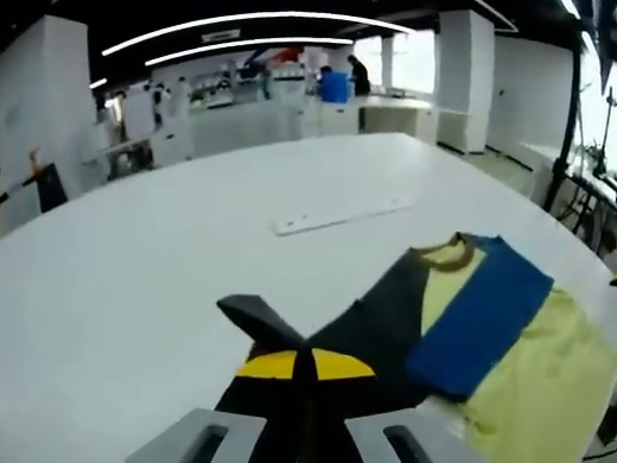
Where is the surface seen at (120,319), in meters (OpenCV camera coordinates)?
(-0.276, 0.126, 0.277)

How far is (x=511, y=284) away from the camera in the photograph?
0.29 meters

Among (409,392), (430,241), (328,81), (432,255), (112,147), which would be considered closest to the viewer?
(409,392)

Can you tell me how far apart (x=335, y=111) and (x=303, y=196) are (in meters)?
2.03

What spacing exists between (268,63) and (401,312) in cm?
665.6

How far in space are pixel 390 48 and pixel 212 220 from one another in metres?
6.31

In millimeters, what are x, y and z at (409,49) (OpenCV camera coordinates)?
(2215, -4002, 4108)

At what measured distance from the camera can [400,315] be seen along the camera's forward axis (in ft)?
0.93

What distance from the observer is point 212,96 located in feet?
14.33

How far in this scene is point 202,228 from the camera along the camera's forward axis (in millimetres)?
465

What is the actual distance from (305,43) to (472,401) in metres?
7.19

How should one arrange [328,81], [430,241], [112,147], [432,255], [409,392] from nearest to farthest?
[409,392]
[432,255]
[430,241]
[112,147]
[328,81]

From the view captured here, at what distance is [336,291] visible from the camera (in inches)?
12.75

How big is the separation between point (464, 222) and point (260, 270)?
411mm

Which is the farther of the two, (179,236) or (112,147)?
(112,147)

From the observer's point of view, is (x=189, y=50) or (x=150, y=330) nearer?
(x=150, y=330)

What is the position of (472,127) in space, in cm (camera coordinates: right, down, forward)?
(263.1, -170.2, 317.0)

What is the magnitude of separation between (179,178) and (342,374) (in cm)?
79.5

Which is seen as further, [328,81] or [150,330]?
[328,81]

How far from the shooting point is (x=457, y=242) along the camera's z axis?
0.39m

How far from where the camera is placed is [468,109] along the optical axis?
299.9cm

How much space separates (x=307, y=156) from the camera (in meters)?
0.80

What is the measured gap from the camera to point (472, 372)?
0.19 meters
